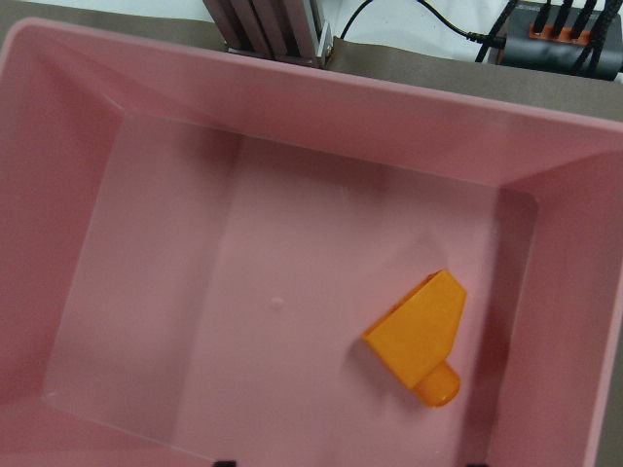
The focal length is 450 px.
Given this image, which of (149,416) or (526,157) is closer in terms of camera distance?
(526,157)

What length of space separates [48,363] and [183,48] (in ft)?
0.797

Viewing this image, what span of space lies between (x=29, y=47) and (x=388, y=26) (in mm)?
311

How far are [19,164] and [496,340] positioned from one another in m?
0.308

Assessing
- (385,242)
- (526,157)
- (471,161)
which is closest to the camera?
(526,157)

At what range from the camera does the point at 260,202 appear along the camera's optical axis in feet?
1.035

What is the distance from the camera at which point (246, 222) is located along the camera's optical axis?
315 mm

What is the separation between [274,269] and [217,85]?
0.406ft

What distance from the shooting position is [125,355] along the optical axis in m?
0.314

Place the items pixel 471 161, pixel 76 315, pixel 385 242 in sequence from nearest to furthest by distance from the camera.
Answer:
pixel 471 161 < pixel 385 242 < pixel 76 315

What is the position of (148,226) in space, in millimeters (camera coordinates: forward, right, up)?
(324, -118, 4)

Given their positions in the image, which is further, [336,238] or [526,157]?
[336,238]

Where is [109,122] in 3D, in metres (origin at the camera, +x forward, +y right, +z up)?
(0.326, -0.147, 0.080)

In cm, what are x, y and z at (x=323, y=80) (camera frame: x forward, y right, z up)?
(21.8, 0.5, 7.4)

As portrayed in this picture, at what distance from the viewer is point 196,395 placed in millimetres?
304

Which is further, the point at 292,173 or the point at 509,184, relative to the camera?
the point at 292,173

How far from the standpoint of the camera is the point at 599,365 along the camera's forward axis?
187 millimetres

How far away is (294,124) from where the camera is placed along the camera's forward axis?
28.2 cm

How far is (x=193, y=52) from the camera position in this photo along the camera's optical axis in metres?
0.228

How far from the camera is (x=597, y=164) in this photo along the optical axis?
0.724 ft

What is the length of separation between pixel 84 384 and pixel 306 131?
234 millimetres

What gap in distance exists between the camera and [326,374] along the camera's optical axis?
29.4 centimetres

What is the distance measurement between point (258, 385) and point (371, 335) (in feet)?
0.291
